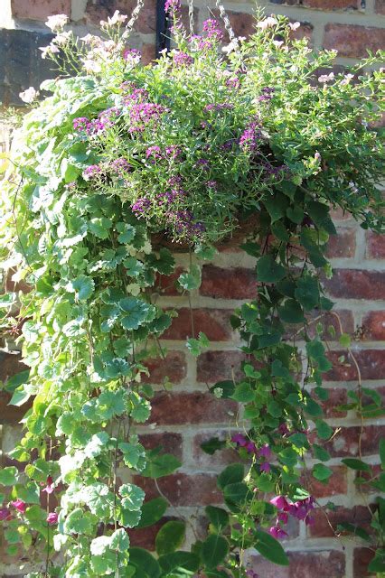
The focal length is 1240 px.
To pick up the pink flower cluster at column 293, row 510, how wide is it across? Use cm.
9 cm, roughly.

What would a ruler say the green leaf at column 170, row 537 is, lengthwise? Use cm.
It's about 7 cm long.

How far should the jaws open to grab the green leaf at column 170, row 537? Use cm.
Just about 5 cm.

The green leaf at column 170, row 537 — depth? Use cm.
Depth: 222 cm.

